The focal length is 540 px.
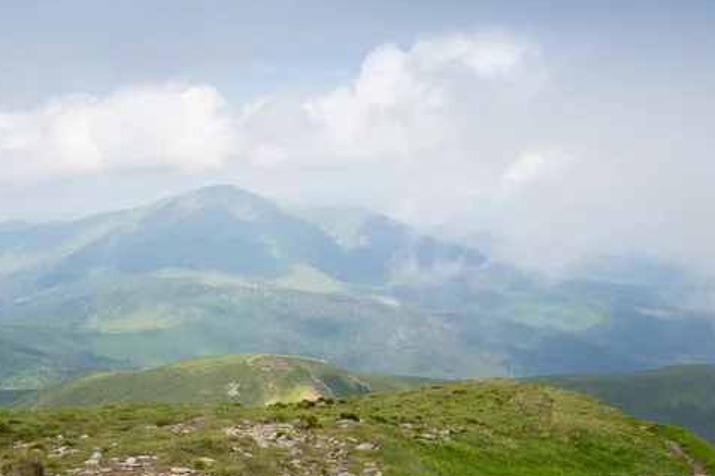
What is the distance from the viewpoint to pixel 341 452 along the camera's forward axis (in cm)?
2710

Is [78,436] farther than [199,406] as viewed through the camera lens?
No

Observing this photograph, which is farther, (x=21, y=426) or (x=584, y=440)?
(x=584, y=440)

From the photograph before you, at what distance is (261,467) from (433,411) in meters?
26.7

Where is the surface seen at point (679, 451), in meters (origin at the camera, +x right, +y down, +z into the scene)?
(25.48, 16.99, 41.70)

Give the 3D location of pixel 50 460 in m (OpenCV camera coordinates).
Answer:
(-12.55, 9.16, 21.97)

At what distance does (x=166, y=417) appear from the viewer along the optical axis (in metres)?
35.5

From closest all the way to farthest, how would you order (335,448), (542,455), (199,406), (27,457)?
(27,457), (335,448), (542,455), (199,406)

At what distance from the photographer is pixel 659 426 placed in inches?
1964

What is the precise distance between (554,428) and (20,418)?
38.5m

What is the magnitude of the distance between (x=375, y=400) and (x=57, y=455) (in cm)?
3592

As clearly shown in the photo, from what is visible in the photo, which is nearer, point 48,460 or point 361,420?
point 48,460

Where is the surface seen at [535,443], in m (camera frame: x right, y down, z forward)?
(12.20, 14.25, 36.40)

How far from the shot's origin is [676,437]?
4581cm

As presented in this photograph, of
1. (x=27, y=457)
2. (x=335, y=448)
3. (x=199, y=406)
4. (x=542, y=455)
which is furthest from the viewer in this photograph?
(x=199, y=406)

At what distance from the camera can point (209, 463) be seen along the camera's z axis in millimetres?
21930

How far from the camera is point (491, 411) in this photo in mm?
48309

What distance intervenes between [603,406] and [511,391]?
10514 mm

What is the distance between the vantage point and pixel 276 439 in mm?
28905

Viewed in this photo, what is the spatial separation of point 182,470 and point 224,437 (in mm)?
5707

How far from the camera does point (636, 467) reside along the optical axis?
35.2 m

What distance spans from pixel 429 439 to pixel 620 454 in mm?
15501

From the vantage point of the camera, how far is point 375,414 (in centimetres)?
3978
